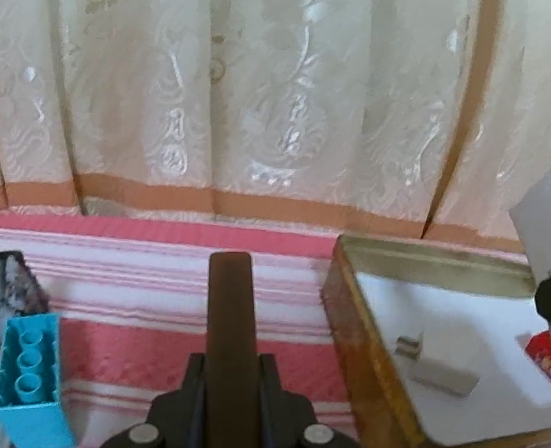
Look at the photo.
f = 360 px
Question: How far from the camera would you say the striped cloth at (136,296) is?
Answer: 0.256 meters

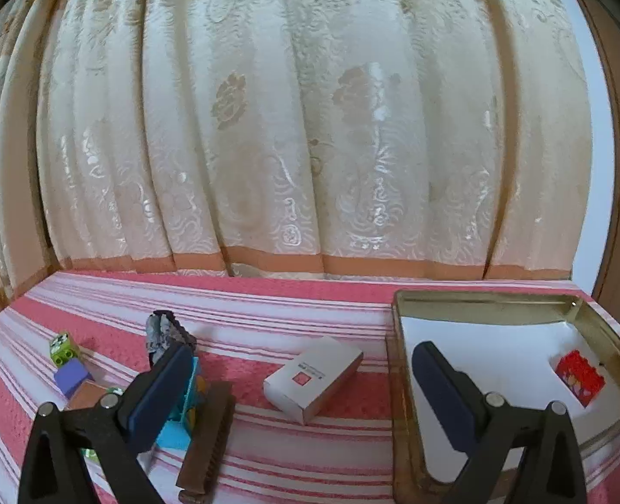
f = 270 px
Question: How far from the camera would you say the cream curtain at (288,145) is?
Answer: 0.317 meters

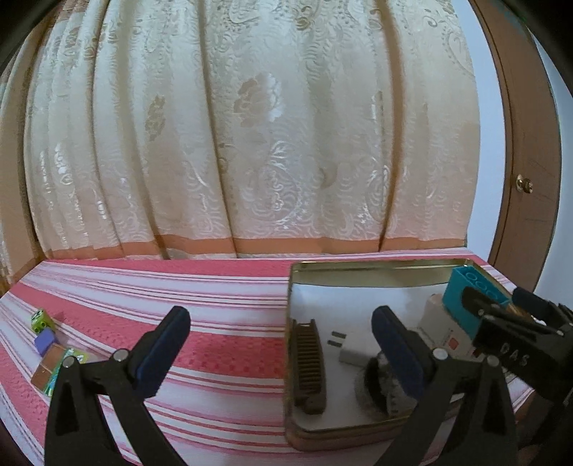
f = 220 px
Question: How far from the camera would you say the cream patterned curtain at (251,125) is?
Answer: 0.296 meters

